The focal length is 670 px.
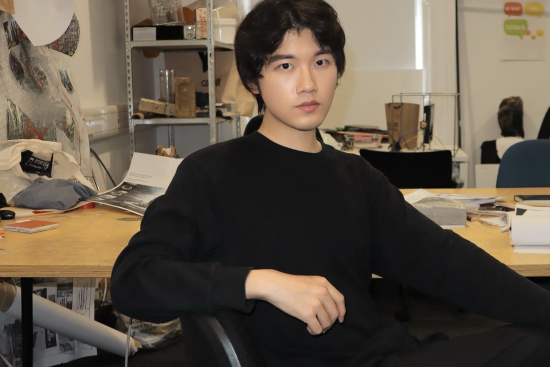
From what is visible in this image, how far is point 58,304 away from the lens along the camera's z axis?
2.55 m

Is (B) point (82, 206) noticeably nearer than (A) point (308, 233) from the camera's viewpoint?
No

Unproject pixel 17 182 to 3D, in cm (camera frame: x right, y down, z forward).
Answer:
(-79, 0, 214)

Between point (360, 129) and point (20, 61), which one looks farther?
point (360, 129)

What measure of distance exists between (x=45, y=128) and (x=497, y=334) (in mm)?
2109

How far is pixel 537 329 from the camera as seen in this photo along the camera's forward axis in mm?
1054

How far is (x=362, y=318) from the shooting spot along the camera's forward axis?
1.15 m

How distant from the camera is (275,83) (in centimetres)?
119

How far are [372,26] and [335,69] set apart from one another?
387 cm

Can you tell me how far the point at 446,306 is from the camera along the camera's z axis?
129 inches

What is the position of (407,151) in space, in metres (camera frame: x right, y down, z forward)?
(0.61, -0.15, 3.07)

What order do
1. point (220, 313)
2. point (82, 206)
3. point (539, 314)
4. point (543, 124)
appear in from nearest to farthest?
point (220, 313)
point (539, 314)
point (82, 206)
point (543, 124)

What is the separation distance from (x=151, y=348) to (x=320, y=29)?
194cm

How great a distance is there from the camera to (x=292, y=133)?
1232mm

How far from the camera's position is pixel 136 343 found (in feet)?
9.02

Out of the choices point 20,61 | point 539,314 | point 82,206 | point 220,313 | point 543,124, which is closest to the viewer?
point 220,313

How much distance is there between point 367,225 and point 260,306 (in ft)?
0.85

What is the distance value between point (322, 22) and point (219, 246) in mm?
436

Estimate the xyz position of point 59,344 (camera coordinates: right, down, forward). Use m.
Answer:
(-0.83, 0.62, 2.68)

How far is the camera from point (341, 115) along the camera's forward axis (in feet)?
16.2

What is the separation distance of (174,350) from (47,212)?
3.31ft

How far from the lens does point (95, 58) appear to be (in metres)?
3.51

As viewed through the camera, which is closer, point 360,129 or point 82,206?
point 82,206
